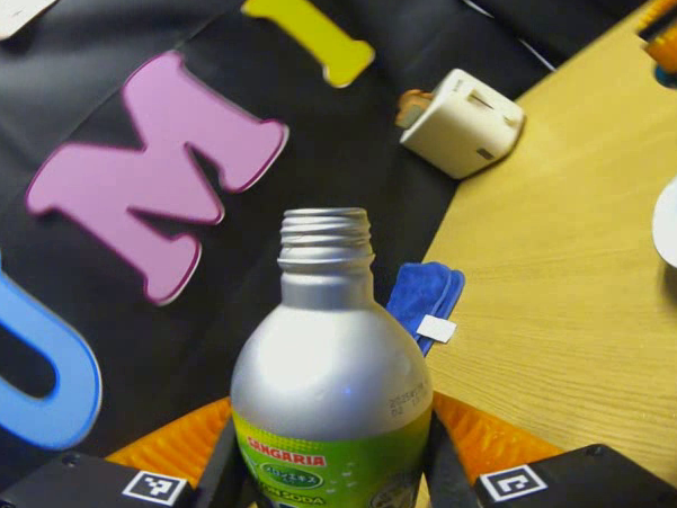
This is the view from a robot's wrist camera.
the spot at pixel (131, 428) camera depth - 40cm
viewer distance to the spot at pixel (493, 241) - 48cm
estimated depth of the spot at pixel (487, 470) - 8cm
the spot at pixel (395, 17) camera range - 67cm
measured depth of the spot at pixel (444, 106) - 52cm
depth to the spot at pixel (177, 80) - 48cm
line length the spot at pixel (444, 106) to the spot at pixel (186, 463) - 59cm
